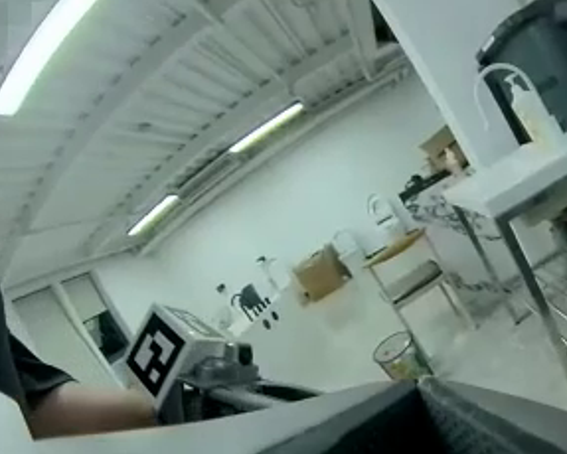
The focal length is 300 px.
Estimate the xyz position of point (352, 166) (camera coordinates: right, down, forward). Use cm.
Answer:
(107.3, -99.1, 477.5)

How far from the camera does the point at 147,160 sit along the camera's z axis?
4120mm

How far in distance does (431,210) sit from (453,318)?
76.0cm

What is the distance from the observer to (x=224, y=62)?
3.03 meters

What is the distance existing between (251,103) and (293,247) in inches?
95.08

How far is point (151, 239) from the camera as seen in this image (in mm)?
5798

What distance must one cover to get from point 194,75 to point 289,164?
2.36 metres

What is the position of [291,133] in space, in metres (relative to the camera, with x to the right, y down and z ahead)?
(0.073, -1.506, 4.907)

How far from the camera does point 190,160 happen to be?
4325 millimetres

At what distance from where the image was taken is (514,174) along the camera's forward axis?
2.068 feet

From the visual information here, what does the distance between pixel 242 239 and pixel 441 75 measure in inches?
181.15

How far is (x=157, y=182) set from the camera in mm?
4526

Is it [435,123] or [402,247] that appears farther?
[435,123]

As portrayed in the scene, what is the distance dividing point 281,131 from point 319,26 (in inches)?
80.63

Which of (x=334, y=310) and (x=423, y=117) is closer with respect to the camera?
(x=334, y=310)

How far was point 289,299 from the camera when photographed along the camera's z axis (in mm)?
3512

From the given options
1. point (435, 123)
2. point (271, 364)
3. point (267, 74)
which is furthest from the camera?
point (435, 123)

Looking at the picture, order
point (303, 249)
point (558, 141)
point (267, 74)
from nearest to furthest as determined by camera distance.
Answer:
point (558, 141) → point (267, 74) → point (303, 249)

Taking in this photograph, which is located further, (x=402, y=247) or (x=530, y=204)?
(x=402, y=247)

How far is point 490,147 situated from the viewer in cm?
121.2

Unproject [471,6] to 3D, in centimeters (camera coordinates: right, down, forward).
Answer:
(128.2, -181.1, 172.0)

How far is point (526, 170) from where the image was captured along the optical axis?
1.926ft

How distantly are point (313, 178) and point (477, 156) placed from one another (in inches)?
150.16
